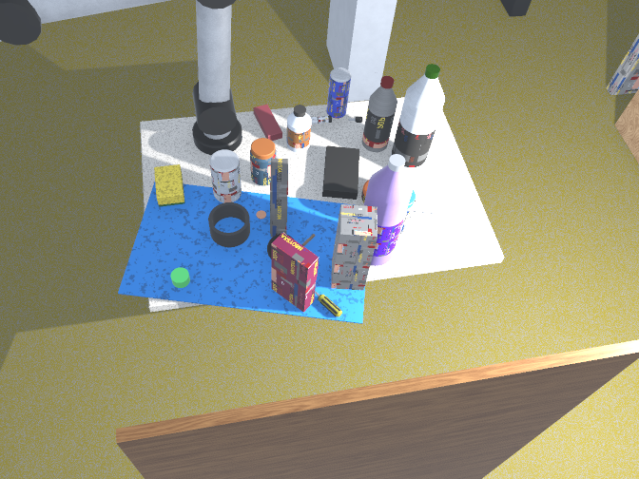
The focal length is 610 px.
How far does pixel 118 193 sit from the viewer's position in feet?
7.618

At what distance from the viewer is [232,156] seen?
4.450ft

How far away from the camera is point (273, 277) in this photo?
1.269 m

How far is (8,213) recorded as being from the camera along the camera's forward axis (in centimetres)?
224.0

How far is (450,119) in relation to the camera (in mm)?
2658

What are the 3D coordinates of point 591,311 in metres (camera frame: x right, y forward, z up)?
(0.977, 2.171, -0.257)

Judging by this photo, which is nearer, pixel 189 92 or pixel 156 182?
pixel 156 182

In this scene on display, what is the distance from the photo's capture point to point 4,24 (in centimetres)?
112.9

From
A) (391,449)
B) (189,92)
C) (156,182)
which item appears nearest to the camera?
(391,449)

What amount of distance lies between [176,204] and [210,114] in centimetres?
22.5

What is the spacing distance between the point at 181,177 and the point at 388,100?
0.519 m

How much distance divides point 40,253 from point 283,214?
124.7 cm

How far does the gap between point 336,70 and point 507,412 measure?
2.944 ft

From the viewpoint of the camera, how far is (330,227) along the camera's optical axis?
1.415 metres

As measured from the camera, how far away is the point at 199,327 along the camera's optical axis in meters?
2.039

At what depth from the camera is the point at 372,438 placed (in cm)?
109.9

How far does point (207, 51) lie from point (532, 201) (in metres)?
1.605

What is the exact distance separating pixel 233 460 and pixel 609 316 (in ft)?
5.379

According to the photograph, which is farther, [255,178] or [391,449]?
[255,178]

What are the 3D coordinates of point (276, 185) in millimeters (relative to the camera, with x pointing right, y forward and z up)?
(-90, 1257, 112)

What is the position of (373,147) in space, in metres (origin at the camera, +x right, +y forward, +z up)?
(0.137, 1.545, 0.234)

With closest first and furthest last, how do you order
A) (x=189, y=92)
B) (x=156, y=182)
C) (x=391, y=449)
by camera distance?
(x=391, y=449) → (x=156, y=182) → (x=189, y=92)
